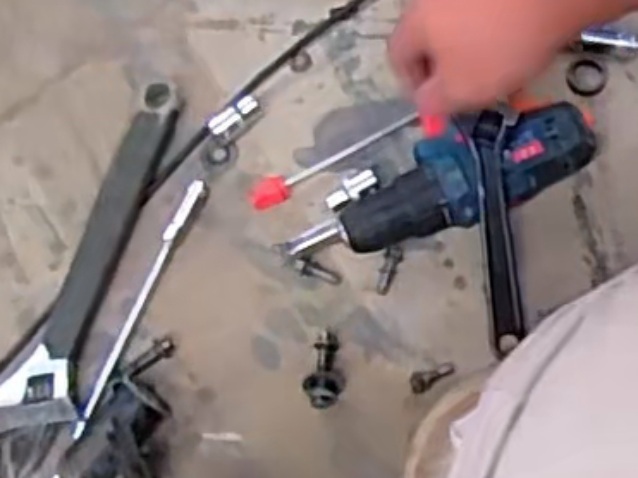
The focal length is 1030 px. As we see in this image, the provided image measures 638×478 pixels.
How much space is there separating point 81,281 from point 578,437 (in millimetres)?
563

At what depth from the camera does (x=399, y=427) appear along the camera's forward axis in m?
0.69

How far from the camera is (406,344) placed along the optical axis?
709 millimetres

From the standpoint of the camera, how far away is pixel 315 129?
2.489 feet

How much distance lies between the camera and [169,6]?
80.5 centimetres

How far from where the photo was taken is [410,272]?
713mm

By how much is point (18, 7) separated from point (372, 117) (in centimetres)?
29.4

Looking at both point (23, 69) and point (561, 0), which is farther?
point (23, 69)

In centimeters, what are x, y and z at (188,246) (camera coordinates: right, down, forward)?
(-9.1, 0.5, 74.5)

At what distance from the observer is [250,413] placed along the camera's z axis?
28.06 inches

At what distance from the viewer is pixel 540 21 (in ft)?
1.69

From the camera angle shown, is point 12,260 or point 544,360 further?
point 12,260

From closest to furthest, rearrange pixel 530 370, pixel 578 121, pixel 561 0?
pixel 530 370 < pixel 561 0 < pixel 578 121

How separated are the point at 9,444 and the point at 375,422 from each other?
9.39 inches

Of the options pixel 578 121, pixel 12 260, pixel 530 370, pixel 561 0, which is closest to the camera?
pixel 530 370

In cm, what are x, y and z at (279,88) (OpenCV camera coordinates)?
(-2.9, -11.2, 77.4)

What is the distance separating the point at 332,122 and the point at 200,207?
0.370 feet

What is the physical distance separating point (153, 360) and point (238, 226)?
107 mm

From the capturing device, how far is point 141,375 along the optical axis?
0.72 meters

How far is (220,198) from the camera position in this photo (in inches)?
29.52

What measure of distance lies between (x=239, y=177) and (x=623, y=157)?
27.4 centimetres

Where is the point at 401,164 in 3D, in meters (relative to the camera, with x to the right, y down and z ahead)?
(0.059, -0.053, 0.731)

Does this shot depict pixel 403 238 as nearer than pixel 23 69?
Yes
